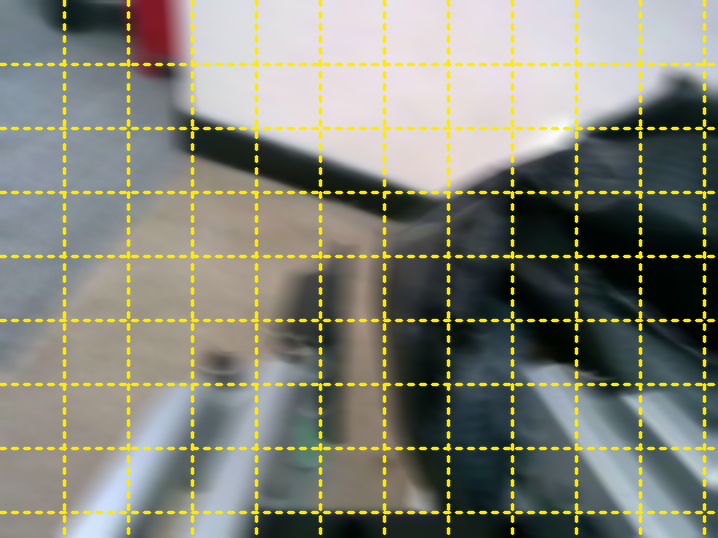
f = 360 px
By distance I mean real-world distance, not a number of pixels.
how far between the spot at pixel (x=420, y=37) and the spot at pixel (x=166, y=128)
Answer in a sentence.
Between the spot at pixel (x=420, y=37) and the spot at pixel (x=166, y=128), the distance is 440mm.

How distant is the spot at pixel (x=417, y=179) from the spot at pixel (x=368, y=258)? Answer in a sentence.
The straight-line distance between the spot at pixel (x=368, y=258) and the spot at pixel (x=417, y=179) is 118mm.

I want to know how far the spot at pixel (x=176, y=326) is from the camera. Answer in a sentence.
The distance between the camera and the spot at pixel (x=176, y=326) comes out to 400mm.

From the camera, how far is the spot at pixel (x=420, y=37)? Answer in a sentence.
Along the camera's viewing axis, the spot at pixel (x=420, y=37) is 450mm out.

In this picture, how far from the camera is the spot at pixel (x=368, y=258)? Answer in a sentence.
The z-distance from the camera to the spot at pixel (x=368, y=258) is 522mm.

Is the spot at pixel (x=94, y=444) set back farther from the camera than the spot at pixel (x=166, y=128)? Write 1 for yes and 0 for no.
0

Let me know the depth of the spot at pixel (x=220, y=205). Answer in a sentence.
The estimated depth of the spot at pixel (x=220, y=205) from the camera is 527mm.

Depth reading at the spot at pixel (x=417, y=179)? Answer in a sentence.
The image puts the spot at pixel (x=417, y=179) at a depth of 545mm.

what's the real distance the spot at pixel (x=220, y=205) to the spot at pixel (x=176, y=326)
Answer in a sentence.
The straight-line distance between the spot at pixel (x=220, y=205) and the spot at pixel (x=176, y=326) is 173mm.

